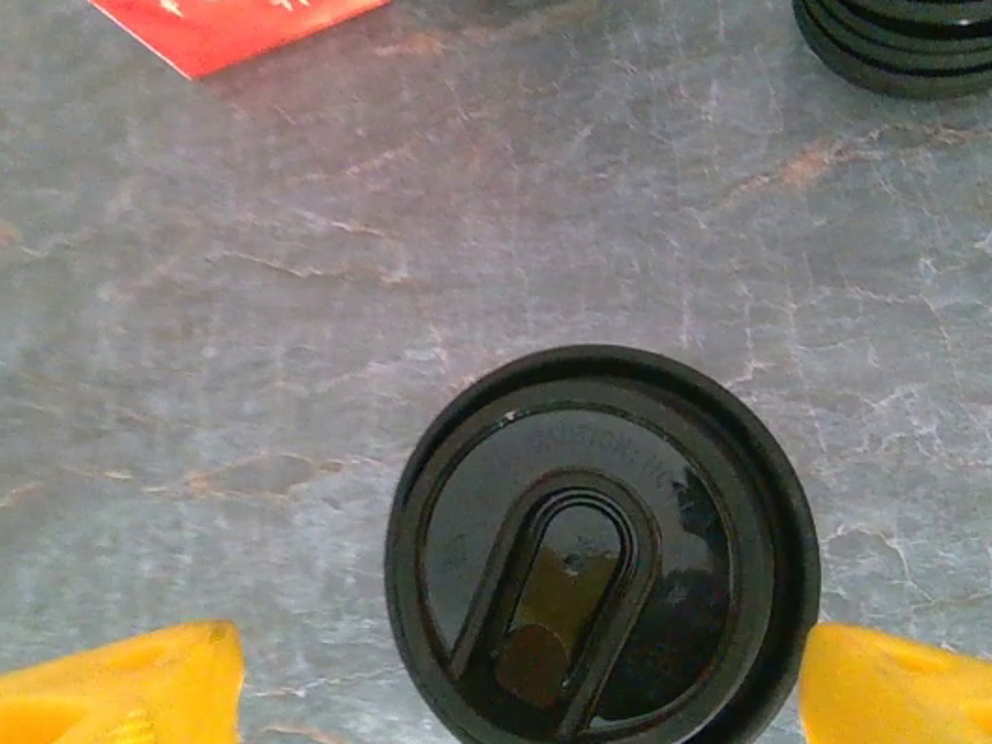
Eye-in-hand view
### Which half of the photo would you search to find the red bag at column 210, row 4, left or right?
left

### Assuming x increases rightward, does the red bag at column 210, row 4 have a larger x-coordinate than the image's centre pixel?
no

